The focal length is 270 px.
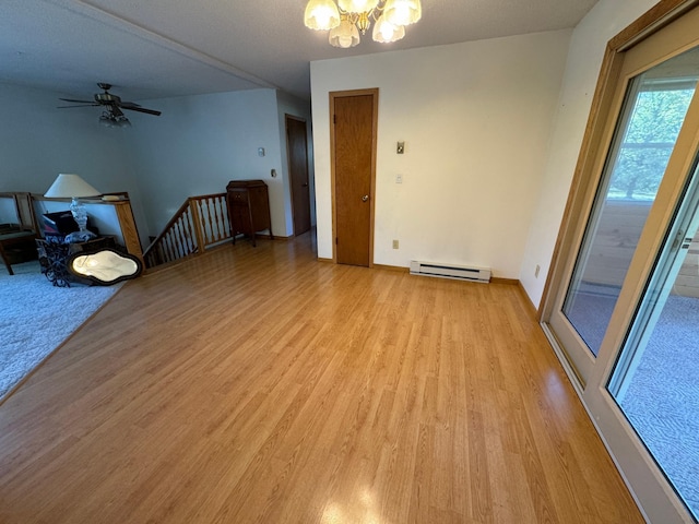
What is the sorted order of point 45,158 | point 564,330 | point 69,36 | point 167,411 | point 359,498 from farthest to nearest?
point 45,158
point 69,36
point 564,330
point 167,411
point 359,498

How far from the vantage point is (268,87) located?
427cm

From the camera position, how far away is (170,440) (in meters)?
1.38

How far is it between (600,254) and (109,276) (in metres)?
4.66

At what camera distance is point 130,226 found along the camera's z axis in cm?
320

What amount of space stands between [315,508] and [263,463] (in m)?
0.32

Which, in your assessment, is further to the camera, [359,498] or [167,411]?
[167,411]

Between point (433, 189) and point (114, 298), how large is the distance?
3.66 meters

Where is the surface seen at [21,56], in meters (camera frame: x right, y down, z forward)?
(-3.58, -2.24, 2.95)

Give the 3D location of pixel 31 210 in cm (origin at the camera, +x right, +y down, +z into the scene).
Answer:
(-441, -72, 374)

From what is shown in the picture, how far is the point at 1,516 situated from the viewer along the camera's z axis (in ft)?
3.52

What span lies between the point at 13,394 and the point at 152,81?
416cm

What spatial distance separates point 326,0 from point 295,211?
12.9 feet

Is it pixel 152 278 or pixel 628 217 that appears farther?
pixel 152 278

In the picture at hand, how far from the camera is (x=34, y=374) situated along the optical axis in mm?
1790

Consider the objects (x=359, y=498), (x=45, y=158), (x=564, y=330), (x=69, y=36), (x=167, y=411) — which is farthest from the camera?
(x=45, y=158)

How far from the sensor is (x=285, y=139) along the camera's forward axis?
4.65 m

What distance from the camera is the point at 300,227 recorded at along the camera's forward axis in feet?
17.9

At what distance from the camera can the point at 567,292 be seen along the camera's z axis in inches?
84.4

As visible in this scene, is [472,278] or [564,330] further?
[472,278]

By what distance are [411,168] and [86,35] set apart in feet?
11.0

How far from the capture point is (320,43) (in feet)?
8.75

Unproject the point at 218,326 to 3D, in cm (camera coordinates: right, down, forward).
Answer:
(-114, 57, 236)
